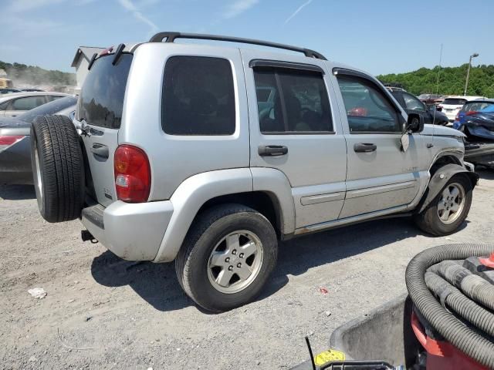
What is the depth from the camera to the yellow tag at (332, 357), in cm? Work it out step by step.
Opposite edges: (314, 360), (344, 353)
Actual span across the line of sight ≈ 14.0 cm
Span in the image = √((344 − 314)² + (360 − 353)²) = 31 px
Focal length ≈ 390 px
Depth = focal length × actual span ÷ span in the image = 390 × 14.0 ÷ 31 = 176.1 cm
